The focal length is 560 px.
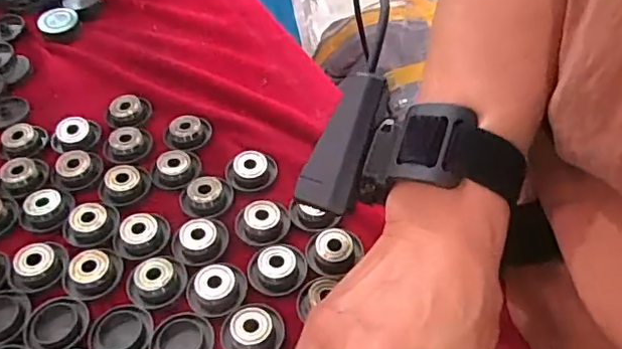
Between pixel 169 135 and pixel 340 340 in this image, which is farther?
pixel 169 135

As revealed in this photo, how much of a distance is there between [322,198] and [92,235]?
161 millimetres

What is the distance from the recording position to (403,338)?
200 mm

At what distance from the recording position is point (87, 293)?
320mm

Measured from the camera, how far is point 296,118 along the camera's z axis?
40.7 centimetres

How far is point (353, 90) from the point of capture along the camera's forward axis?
26.7 centimetres

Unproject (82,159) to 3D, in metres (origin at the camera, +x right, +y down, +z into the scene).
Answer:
(-0.153, -0.010, 0.382)

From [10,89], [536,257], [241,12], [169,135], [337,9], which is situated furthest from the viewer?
[337,9]

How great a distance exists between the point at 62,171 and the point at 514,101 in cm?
29.1

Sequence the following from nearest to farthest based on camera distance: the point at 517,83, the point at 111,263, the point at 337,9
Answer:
1. the point at 517,83
2. the point at 111,263
3. the point at 337,9

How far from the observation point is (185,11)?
0.504 m

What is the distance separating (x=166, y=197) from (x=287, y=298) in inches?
4.28

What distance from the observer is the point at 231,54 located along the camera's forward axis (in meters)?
0.462

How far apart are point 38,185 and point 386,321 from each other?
0.895 ft

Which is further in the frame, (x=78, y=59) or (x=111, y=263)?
(x=78, y=59)

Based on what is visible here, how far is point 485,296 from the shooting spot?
0.215 metres

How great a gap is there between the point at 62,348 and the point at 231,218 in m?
0.115

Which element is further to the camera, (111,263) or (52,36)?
(52,36)

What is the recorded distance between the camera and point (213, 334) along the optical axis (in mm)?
300

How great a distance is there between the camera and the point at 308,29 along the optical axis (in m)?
1.132

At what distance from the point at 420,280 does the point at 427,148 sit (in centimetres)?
5.3

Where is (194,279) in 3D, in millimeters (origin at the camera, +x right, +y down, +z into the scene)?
(-65, 58, 317)

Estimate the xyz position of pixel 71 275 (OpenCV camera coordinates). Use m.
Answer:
(-0.135, 0.057, 0.325)
